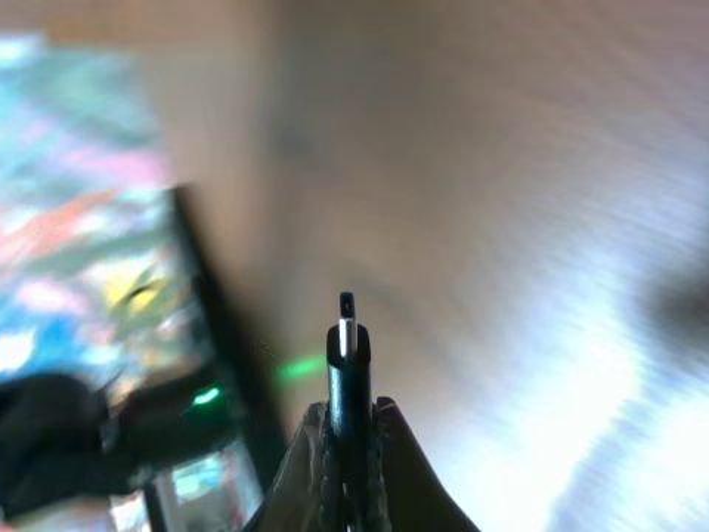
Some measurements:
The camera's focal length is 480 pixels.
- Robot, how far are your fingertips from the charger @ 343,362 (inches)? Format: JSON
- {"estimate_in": 0.9}
